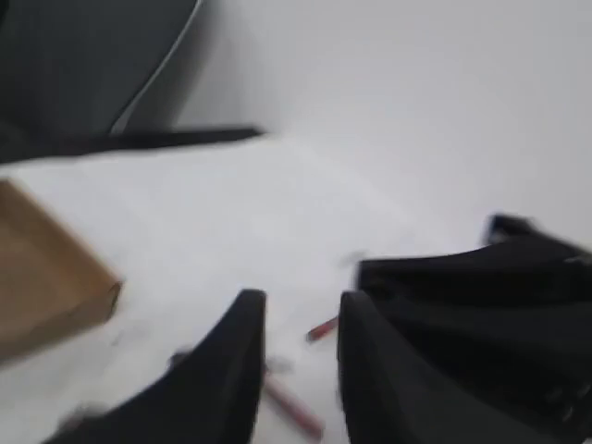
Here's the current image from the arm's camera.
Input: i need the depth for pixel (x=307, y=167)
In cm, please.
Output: 76.4 cm.
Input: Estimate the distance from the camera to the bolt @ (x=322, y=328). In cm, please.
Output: 41.7 cm.
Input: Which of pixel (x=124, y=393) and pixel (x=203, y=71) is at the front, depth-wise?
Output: Pixel (x=124, y=393).
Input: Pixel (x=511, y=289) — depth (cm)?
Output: 15.5 cm.
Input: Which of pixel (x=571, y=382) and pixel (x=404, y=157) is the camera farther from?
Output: Pixel (x=404, y=157).
